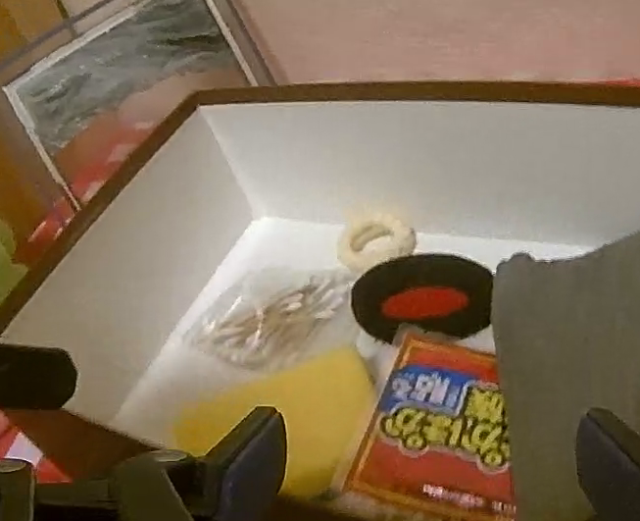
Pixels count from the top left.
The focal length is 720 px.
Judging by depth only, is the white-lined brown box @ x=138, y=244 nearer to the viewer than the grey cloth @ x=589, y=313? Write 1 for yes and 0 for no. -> 0
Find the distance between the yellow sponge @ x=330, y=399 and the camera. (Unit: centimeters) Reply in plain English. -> The yellow sponge @ x=330, y=399 sits 36.7 centimeters from the camera.
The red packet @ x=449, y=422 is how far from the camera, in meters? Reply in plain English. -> The distance from the camera to the red packet @ x=449, y=422 is 0.339 meters.
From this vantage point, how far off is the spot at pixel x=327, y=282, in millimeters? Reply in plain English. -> The spot at pixel x=327, y=282 sits 463 millimeters from the camera.
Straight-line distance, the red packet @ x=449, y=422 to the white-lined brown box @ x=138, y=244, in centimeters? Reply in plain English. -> The 3D distance between the red packet @ x=449, y=422 and the white-lined brown box @ x=138, y=244 comes to 23.3 centimeters.
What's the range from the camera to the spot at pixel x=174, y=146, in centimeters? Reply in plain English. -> The spot at pixel x=174, y=146 sits 48.0 centimeters from the camera.
